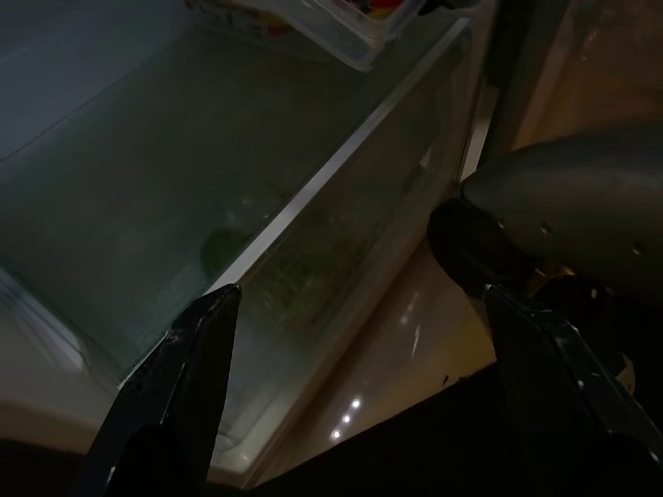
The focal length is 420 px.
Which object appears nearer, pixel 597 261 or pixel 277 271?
pixel 597 261

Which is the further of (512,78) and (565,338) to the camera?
(512,78)

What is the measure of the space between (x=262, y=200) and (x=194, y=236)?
73 mm

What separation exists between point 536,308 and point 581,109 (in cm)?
44.5

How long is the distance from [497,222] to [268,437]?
35.4 centimetres

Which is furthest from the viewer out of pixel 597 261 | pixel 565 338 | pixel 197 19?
pixel 197 19

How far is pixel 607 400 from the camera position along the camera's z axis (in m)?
0.07

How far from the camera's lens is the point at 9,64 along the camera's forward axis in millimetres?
442

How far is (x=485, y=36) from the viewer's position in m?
0.48

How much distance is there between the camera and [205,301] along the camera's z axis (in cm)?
9.5

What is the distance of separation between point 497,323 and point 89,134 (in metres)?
0.45

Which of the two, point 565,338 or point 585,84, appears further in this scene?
point 585,84

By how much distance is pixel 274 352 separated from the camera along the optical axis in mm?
475

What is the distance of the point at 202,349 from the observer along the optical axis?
3.15 inches

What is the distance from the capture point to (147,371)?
0.07 meters

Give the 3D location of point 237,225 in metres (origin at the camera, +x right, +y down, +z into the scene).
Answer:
(-0.092, -0.023, 0.391)

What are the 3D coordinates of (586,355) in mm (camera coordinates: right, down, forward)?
(45, 19, 75)

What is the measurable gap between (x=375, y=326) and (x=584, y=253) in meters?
0.42

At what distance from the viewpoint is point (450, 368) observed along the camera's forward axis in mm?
600

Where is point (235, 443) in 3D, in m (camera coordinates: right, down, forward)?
(-0.108, 0.208, 0.451)

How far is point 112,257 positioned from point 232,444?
0.773 feet

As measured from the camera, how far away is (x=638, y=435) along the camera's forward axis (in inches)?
2.45

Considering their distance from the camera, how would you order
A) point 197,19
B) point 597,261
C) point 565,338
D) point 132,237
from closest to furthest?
point 565,338 → point 597,261 → point 132,237 → point 197,19
